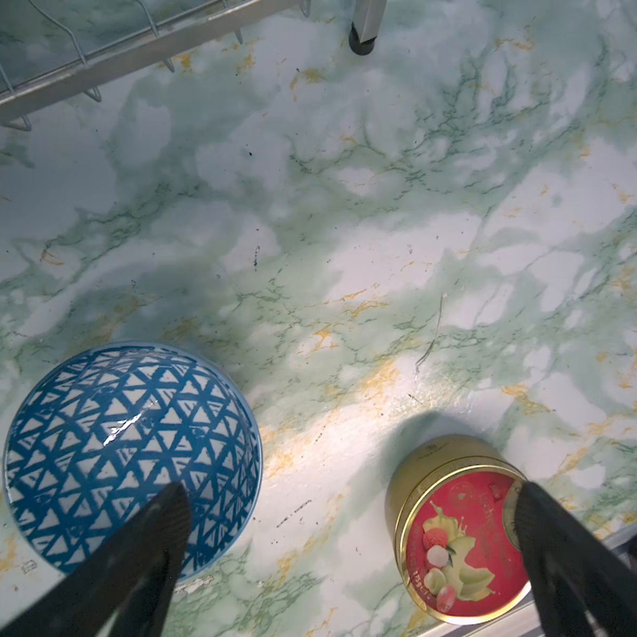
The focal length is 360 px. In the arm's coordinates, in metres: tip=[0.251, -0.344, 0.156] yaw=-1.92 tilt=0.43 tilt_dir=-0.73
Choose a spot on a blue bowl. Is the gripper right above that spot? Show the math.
Blue bowl: at (135, 419)
Where the gripper would land: (309, 366)
Offset right in the image ≈ -0.099 m
Offset up in the image ≈ -0.018 m
Image right, in the arm's axes = (cos(yaw), sin(yaw)) = (cos(-1.92), sin(-1.92)) = (-0.342, -0.940)
Image up, in the arm's axes = (-sin(yaw), cos(yaw)) = (0.940, -0.342)
Move = offset right × image right + offset up × image up = -0.099 × (-0.342, -0.940) + (-0.018) × (0.940, -0.342) = (0.017, 0.099) m
Target = tip + move = (0.251, -0.344) + (0.017, 0.099) = (0.268, -0.245) m
Length of the move = √(0.017² + 0.099²) = 0.100 m
Lined up (within 0.02 m)? 0.100 ≥ 0.02, so no
